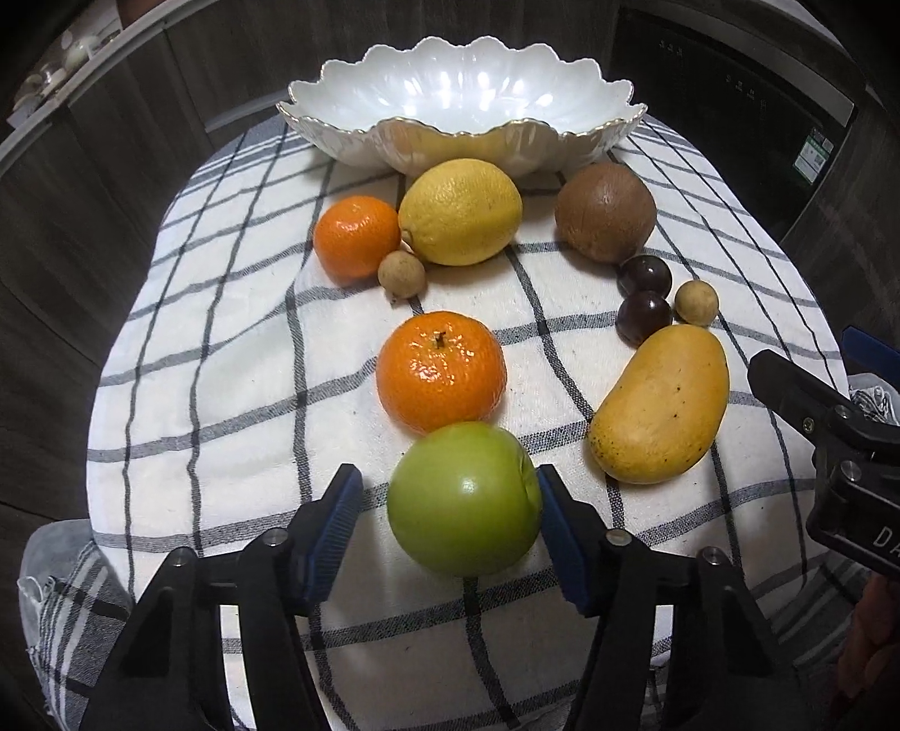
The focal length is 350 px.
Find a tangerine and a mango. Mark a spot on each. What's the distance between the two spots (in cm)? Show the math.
Tangerine: at (442, 370), depth ≈ 11.1 cm
Mango: at (661, 402), depth ≈ 10.6 cm
Offset in the image plane ≈ 7.9 cm
Depth offset = 11.1 − 10.6 = 0.5 cm
Straight-line distance = √(offset in the image plane² + depth offset²) = √(7.9² + 0.5²) = 7.9 cm
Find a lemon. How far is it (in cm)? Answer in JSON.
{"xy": [462, 211], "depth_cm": 13.7}
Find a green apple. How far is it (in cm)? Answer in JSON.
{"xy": [463, 500], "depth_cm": 8.4}
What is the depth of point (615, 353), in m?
0.151
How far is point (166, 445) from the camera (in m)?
0.135
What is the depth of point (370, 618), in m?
0.105
